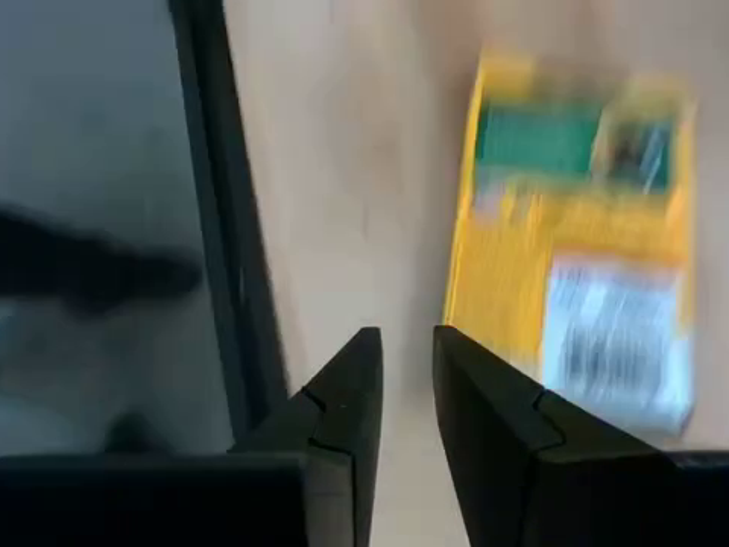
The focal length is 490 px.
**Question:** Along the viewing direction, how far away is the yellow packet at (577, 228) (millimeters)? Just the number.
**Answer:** 157

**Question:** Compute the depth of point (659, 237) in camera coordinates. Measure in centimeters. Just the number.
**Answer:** 15.5

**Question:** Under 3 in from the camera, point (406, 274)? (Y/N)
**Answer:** N

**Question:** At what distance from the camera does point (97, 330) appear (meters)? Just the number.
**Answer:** 0.164

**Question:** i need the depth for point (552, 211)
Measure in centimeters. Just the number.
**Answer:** 15.9

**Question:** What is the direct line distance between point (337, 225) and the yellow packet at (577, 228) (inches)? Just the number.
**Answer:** 3.1

